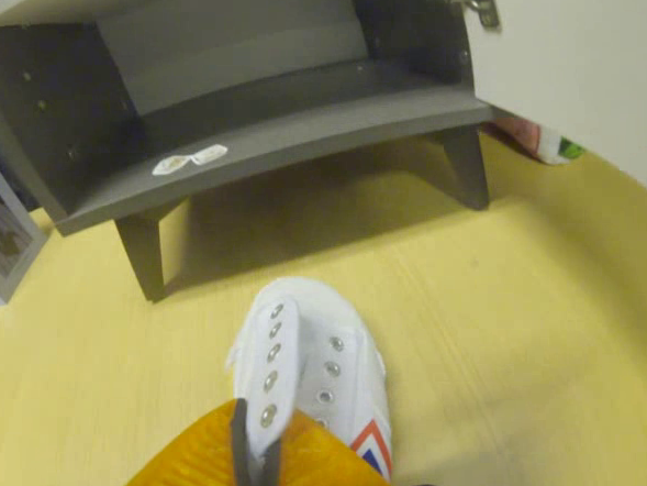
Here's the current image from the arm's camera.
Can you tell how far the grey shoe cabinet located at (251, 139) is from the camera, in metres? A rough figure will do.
about 0.23 m

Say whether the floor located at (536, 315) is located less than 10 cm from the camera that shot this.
no

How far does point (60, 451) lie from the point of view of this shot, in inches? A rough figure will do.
about 7 in

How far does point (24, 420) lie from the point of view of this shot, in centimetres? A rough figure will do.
about 19 cm

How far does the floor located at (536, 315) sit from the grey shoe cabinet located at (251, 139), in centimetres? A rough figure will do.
about 25 cm

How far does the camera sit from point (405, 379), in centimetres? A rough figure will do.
about 21 cm

